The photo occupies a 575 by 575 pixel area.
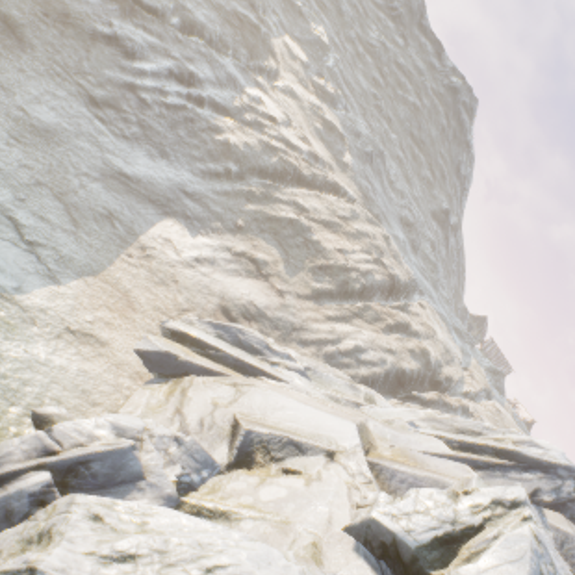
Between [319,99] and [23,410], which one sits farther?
[319,99]

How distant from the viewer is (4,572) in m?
9.75

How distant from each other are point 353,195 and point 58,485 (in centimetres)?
3996

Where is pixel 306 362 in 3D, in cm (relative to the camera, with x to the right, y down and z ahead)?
(112, 350, 2837)

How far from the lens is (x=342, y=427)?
65.2ft

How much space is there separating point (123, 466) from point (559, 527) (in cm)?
1320

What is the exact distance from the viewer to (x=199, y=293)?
1049 inches

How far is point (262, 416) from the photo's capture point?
19.5m

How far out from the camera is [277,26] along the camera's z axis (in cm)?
5686

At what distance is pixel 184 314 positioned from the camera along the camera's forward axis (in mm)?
24915

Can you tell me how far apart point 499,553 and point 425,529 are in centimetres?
181

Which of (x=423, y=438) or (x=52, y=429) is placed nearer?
(x=52, y=429)

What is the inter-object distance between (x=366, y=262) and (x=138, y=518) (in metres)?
31.1

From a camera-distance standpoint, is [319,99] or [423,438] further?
[319,99]

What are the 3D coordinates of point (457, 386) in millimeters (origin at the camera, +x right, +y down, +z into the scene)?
(13389, 7684, 44967)

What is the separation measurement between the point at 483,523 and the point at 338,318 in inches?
790

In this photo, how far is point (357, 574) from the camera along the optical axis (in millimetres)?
13430

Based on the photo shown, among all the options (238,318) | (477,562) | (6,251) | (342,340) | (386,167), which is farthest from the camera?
(386,167)

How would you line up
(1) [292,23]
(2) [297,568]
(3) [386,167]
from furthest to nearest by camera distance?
(3) [386,167]
(1) [292,23]
(2) [297,568]

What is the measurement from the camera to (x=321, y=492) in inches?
637

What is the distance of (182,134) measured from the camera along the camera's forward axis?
32937mm

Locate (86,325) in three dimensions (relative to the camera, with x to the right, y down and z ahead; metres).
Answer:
(-6.08, 1.14, 19.83)

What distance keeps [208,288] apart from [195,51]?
18.4 metres
